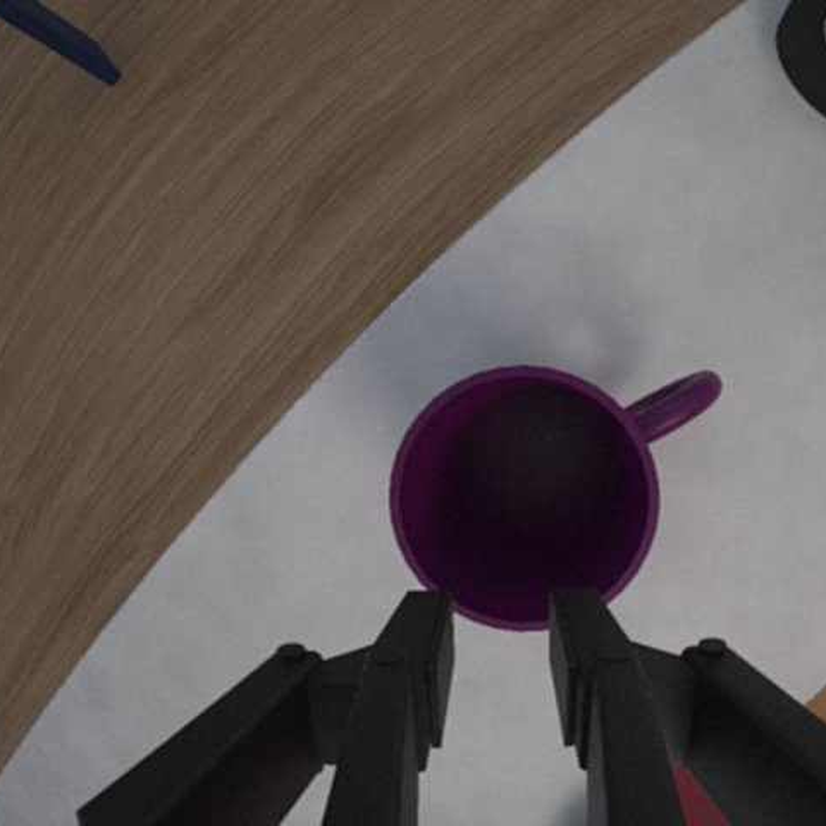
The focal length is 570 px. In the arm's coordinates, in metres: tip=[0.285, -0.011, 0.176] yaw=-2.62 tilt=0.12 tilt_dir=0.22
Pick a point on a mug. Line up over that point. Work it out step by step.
Mug: at (532, 489)
Where the gripper would land: (535, 505)
Gap right in the picture ≈ -0.001 m
Gap up in the picture ≈ 0.006 m
Picture right, in the arm's axes = (cos(yaw), sin(yaw)) = (cos(-2.62), sin(-2.62)) = (-0.867, -0.498)
Picture up, in the arm's axes = (-sin(yaw), cos(yaw)) = (0.498, -0.867)
Move = gap right × picture right + gap up × picture up = -0.001 × (-0.867, -0.498) + 0.006 × (0.498, -0.867) = (0.004, -0.005) m
New position = tip + move = (0.285, -0.011) + (0.004, -0.005) = (0.289, -0.016) m
Distance to move = √(0.004² + (-0.005)²) = 0.006 m
Lined up before the move (within 0.02 m)? 0.006 < 0.02, so yes
